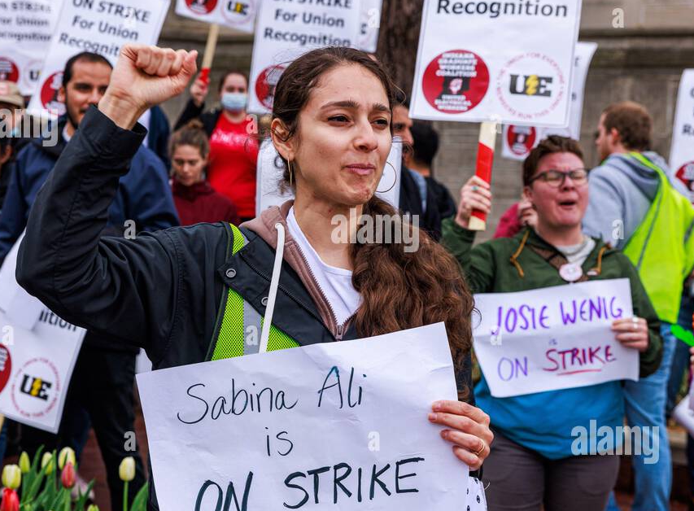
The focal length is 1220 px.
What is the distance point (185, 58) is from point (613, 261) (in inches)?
108

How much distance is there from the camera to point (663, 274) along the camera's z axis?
6047mm

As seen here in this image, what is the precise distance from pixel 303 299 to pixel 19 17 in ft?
26.5

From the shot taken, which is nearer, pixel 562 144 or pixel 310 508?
pixel 310 508

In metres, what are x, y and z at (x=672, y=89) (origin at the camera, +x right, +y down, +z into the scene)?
(3.68, -1.87, 13.74)

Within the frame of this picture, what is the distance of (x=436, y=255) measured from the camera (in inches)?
101

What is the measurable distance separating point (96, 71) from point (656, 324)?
2.59 m

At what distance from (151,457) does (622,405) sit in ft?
9.00

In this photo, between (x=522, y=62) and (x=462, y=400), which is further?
(x=522, y=62)

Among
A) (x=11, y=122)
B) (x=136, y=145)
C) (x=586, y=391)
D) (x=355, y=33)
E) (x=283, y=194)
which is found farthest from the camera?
(x=355, y=33)

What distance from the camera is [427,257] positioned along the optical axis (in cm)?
252

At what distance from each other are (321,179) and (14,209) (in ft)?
11.3

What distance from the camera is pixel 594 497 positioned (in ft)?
14.5

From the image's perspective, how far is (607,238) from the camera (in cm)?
589

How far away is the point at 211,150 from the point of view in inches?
309

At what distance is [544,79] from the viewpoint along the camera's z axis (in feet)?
16.2

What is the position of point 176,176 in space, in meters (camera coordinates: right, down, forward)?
(-0.95, -0.44, 6.86)

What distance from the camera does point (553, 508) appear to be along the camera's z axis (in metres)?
4.48

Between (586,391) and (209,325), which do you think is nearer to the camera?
(209,325)

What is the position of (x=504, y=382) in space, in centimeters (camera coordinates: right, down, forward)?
(58, 47, 453)

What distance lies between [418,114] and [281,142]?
8.50ft

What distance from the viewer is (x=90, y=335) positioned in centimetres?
522

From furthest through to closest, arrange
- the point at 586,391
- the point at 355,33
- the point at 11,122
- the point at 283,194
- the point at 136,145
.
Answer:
the point at 355,33 → the point at 11,122 → the point at 586,391 → the point at 283,194 → the point at 136,145
